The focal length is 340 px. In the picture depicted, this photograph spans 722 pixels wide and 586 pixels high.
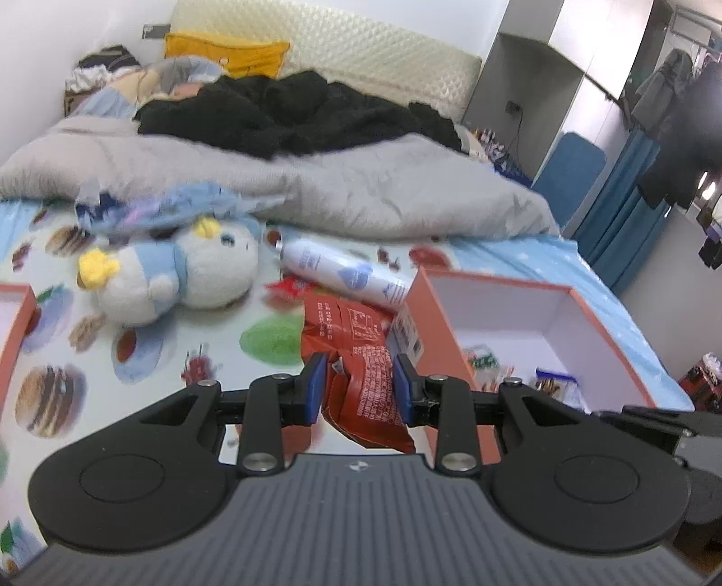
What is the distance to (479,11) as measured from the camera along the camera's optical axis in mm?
1483

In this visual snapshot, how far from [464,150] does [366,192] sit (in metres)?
1.050

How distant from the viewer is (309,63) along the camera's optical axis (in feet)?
5.028

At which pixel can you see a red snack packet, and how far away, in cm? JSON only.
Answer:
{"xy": [357, 361], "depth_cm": 15.0}

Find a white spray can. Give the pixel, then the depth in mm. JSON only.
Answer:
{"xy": [343, 273], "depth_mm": 503}

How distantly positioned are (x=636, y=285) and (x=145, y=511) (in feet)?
9.143

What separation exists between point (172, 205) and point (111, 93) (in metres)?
0.944

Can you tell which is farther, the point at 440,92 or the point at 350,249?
the point at 440,92

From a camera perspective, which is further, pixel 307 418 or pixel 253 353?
pixel 253 353

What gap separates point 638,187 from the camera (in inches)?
45.45

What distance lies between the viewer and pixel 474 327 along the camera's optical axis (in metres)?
0.549

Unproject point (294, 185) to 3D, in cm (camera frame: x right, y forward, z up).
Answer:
(-11.9, 58.1, 17.6)

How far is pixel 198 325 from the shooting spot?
1.337ft

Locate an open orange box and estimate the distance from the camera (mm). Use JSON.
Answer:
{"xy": [445, 334], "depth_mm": 366}

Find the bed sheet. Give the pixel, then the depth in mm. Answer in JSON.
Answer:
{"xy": [217, 334], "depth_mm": 406}

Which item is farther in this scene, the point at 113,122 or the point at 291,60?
the point at 291,60

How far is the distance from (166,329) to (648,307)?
2.728 m

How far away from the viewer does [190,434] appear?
6.5 centimetres

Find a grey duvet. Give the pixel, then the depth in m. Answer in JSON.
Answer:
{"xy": [316, 180], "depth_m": 0.610}

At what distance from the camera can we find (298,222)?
0.628 metres

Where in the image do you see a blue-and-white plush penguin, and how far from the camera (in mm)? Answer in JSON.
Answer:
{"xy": [181, 280], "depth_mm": 367}

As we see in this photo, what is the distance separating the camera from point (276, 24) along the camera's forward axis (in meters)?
1.345

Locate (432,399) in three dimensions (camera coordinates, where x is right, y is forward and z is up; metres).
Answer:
(0.024, 0.108, -0.039)
